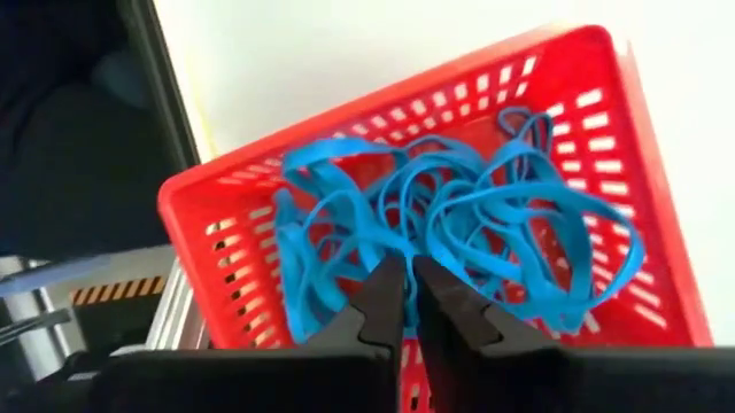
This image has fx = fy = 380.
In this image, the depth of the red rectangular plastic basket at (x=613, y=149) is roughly 0.108 m.
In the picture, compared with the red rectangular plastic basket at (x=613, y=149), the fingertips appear lower.
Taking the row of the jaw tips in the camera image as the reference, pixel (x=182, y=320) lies below it.
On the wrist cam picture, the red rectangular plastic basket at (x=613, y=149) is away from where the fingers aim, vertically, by 0.034 m up.
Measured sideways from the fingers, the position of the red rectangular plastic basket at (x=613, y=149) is 0.059 m right.
